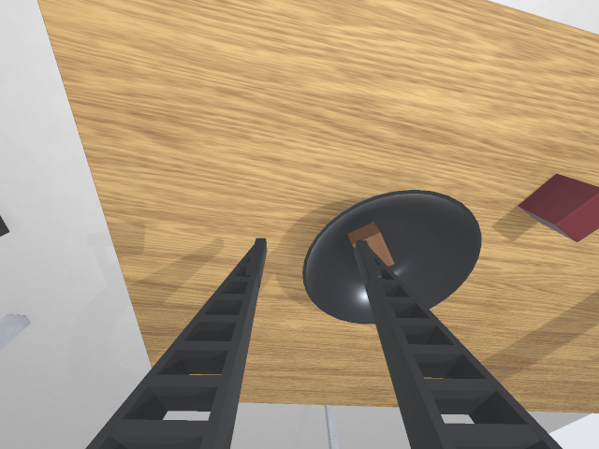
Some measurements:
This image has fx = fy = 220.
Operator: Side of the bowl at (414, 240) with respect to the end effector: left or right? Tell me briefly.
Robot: Right, as far as I can tell.
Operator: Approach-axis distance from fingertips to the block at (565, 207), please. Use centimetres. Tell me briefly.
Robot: 4.7 cm along the approach axis.
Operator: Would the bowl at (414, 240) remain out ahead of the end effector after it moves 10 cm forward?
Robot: no
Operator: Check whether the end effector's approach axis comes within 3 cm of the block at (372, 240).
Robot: no
